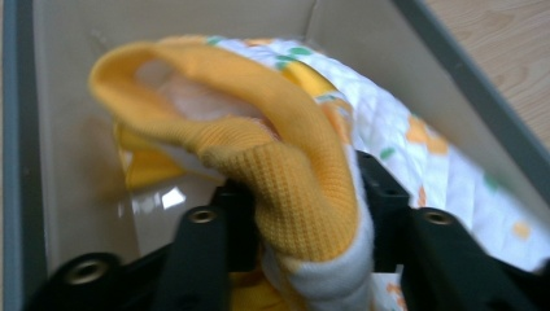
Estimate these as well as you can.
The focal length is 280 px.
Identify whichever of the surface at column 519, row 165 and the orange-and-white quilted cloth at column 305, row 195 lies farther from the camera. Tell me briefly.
the surface at column 519, row 165
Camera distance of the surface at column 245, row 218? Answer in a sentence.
The camera is 0.079 meters from the surface at column 245, row 218.
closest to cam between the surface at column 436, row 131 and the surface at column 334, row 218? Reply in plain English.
The surface at column 334, row 218, by the look of it.
